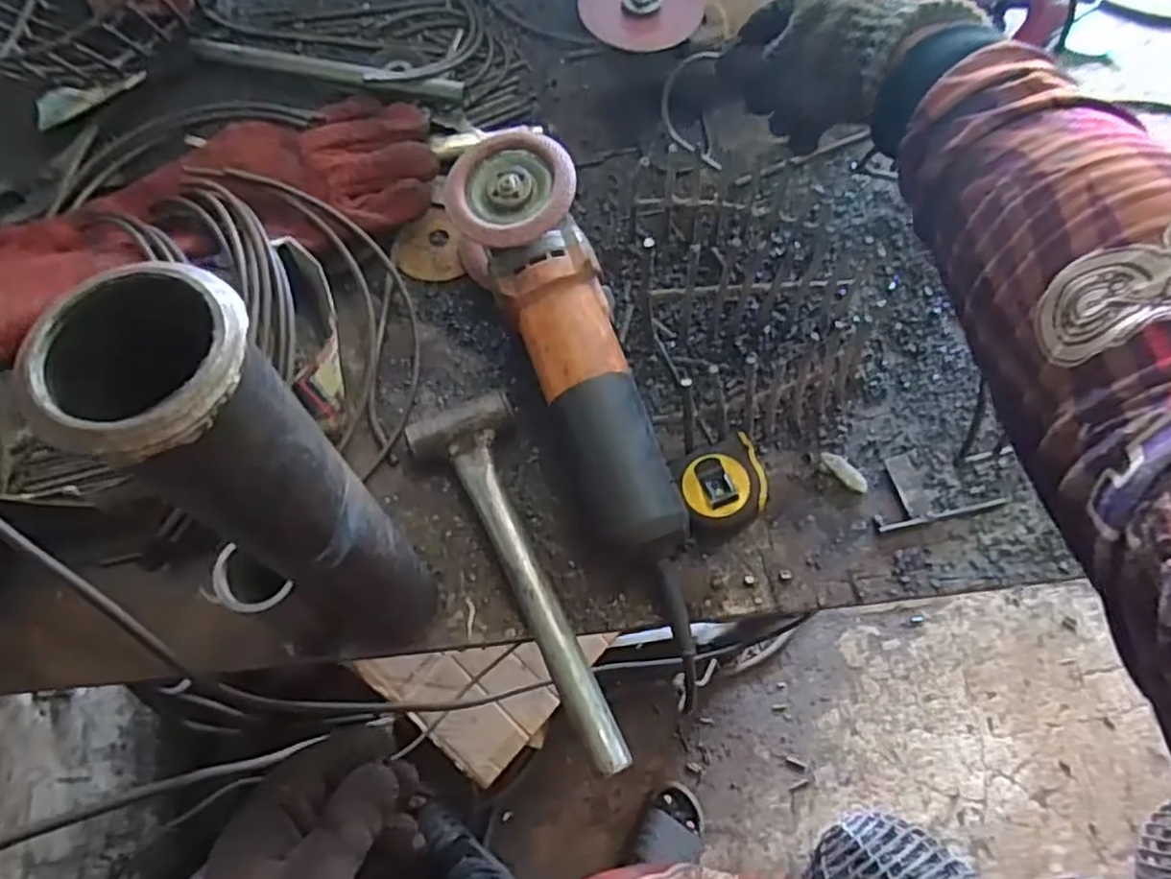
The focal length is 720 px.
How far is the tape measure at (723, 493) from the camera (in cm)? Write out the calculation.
Edges: (691, 454), (729, 537)
True span ≈ 5.9 cm
Span in pixels = sqrt((729 - 691)^2 + (537 - 454)^2) = 91 px
Depth = focal length * true span / span in pixels = 720 * 5.9 / 91 = 46.7 cm
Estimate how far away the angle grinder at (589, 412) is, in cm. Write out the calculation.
Edges: (510, 128), (685, 659)
True span ≈ 35.1 cm
Span in pixels = sqrt((685 - 510)^2 + (659 - 128)^2) = 559 px
Depth = focal length * true span / span in pixels = 720 * 35.1 / 559 = 45.2 cm
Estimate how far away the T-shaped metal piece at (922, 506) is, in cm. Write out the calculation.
Edges: (874, 527), (1007, 498)
True span ≈ 8.9 cm
Span in pixels = sqrt((1007 - 874)^2 + (527 - 498)^2) = 136 px
Depth = focal length * true span / span in pixels = 720 * 8.9 / 136 = 47.1 cm
